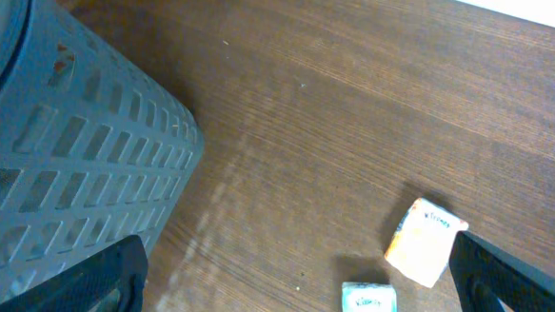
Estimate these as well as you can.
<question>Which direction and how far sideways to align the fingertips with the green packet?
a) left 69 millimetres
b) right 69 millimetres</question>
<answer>b) right 69 millimetres</answer>
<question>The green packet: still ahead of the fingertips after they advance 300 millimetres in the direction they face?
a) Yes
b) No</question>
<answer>b) No</answer>
